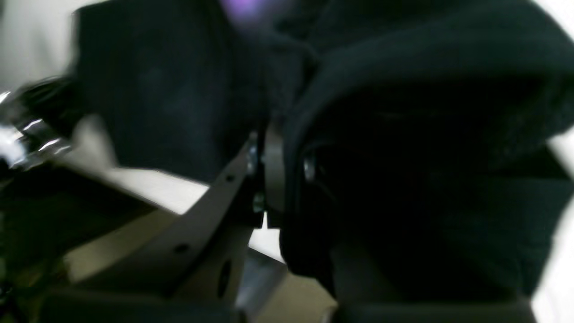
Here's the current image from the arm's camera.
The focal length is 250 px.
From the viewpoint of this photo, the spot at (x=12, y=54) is 388 millimetres away.
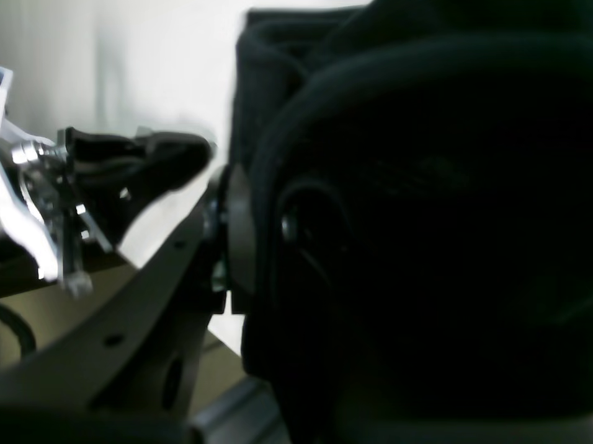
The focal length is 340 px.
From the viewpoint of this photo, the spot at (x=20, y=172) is 223 millimetres away.
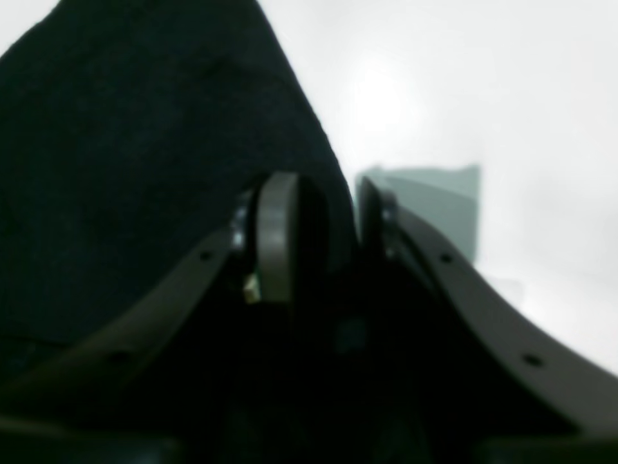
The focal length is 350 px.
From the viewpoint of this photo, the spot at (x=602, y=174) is 104 millimetres away.
